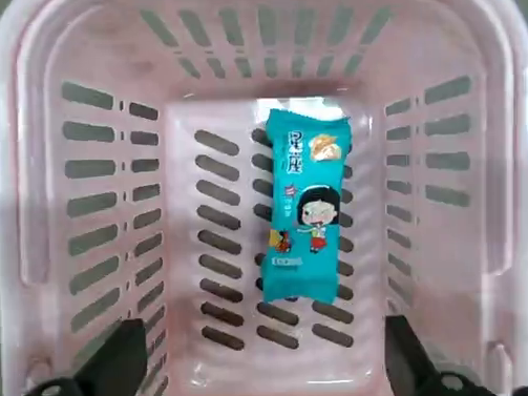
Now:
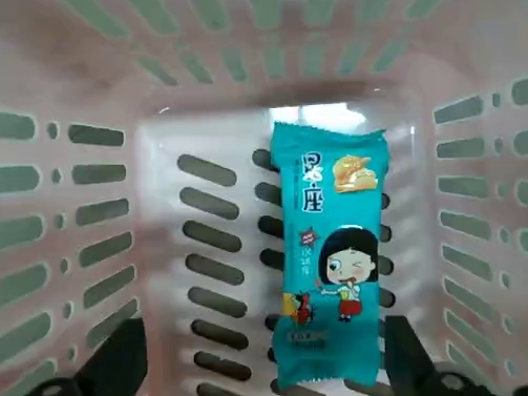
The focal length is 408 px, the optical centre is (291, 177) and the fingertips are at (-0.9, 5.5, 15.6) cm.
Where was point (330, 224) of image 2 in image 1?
[306, 182]
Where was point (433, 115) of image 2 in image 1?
[384, 109]
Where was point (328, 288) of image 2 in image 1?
[302, 227]
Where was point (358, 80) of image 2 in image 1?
[331, 82]
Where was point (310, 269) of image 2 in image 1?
[290, 213]
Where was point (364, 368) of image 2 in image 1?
[326, 288]
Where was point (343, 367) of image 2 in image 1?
[311, 287]
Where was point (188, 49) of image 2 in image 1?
[215, 56]
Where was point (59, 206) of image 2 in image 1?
[123, 157]
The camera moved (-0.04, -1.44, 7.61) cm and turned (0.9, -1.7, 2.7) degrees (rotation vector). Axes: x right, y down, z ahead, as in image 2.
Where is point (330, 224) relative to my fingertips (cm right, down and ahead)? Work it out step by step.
Same point in image 1: (306, 182)
Lens distortion: small
With the camera's turn undone = (306, 182) rotated by (-0.9, 1.7, -2.7) degrees = (319, 187)
Disparity in y = 187 - 224 = -37 px
Pixels from centre = 187 - 177 = 10 px
Depth = (focal length * move down - pixels from centre * move ahead) / disparity = (408 * (-1.44) - 10 * 7.61) / (-37) = (-587.52 - 76.1) / (-37) = -663.62 / (-37) = 17.9 cm
Right of the camera = (x - centre x) * depth / focal length = (330 - 291) * 17.9 / 408 = 1.7 cm
Down from the camera = (y - centre y) * depth / focal length = (224 - 177) * 17.9 / 408 = 2.1 cm
From the fingertips = (right, down, depth) - fingertips = (1.7, 2.1, 17.9) - (-0.9, 5.5, 15.6) = (2.6, -3.4, 2.3) cm
Would the fingertips close on that exact spot? no
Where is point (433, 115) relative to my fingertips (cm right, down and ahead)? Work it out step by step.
Same point in image 1: (384, 109)
Lens distortion: small
With the camera's turn undone = (384, 109) rotated by (-0.9, 1.7, -2.7) degrees = (393, 111)
Disparity in x = 393 - 433 = -40 px
Pixels from centre = 393 - 291 = 102 px
Depth = (focal length * move right - pixels from centre * move ahead) / disparity = (408 * (-0.04) - 102 * 7.61) / (-40) = (-16.32 - 776.22) / (-40) = -792.54 / (-40) = 19.8 cm
Right of the camera = (x - centre x) * depth / focal length = (433 - 291) * 19.8 / 408 = 6.9 cm
Down from the camera = (y - centre y) * depth / focal length = (115 - 177) * 19.8 / 408 = -3.0 cm
From the fingertips = (right, down, depth) - fingertips = (6.9, -3.0, 19.8) - (-0.9, 5.5, 15.6) = (7.8, -8.5, 4.2) cm
Would the fingertips close on that exact spot? no
